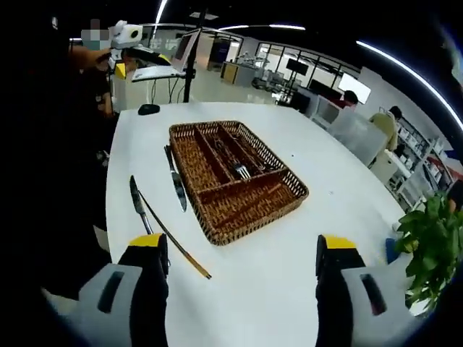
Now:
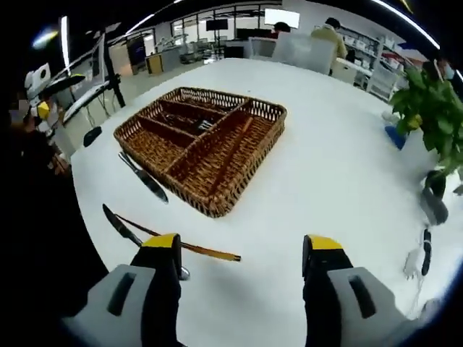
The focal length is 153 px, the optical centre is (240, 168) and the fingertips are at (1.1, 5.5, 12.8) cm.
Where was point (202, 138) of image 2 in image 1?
[235, 183]
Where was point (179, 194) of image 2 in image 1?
[196, 213]
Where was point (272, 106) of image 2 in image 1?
[300, 184]
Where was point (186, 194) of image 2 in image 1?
[202, 217]
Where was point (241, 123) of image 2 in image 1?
[270, 185]
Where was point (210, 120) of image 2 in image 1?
[249, 169]
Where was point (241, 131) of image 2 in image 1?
[267, 191]
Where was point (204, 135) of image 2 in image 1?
[238, 182]
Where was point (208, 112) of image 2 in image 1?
[250, 162]
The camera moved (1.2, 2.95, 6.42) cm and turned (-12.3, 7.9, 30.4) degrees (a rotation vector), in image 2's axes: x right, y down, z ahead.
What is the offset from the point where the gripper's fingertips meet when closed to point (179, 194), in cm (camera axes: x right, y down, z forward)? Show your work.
Match in image 1: (196, 213)
Lens distortion: too large to triangulate
Depth by eye ≈ 21.6 cm
Right of the camera ≈ -9.3 cm
Down from the camera ≈ 4.0 cm
Offset = (right, down, depth) − fingertips = (-9.3, 4.0, 21.6) − (1.1, 5.5, 12.8) = (-10.4, -1.5, 8.8) cm
Would the fingertips close on that exact spot? no
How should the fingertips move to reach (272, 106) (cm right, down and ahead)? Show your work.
Match in image 1: (300, 184)
Lens distortion: too large to triangulate
Depth by eye ≈ 30.9 cm
Right of the camera ≈ 6.9 cm
Down from the camera ≈ -13.5 cm
Offset = (right, down, depth) − fingertips = (6.9, -13.5, 30.9) − (1.1, 5.5, 12.8) = (5.8, -19.0, 18.1) cm
Would the fingertips close on that exact spot? no
